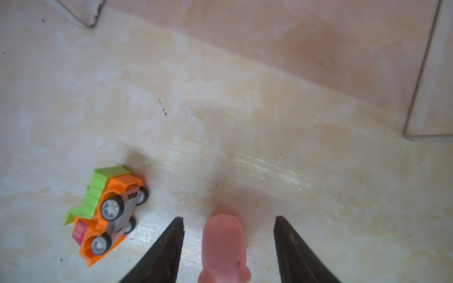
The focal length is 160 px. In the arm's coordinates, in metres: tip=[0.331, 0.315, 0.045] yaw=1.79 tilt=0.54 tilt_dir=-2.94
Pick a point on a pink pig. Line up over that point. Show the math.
Pink pig: pixel (224, 255)
Going straight down, the gripper lands at: (226, 211)
Error right in the picture ~ -0.003 m
Error up in the picture ~ -0.021 m
Picture right, in the arm's axes = (cos(yaw), sin(yaw)) = (cos(1.79), sin(1.79)) = (-0.217, 0.976)
Picture up, in the arm's axes = (-sin(yaw), cos(yaw)) = (-0.976, -0.217)
Move = error right * picture right + error up * picture up = -0.003 * (-0.217, 0.976) + (-0.021) * (-0.976, -0.217) = (0.021, 0.002) m
Target = tip + move = (0.331, 0.315) + (0.021, 0.002) = (0.352, 0.317) m
Distance to move = sqrt(0.021**2 + 0.002**2) = 0.021 m
Lined up before moving (within 0.02 m)? 0.021 >= 0.02, so no
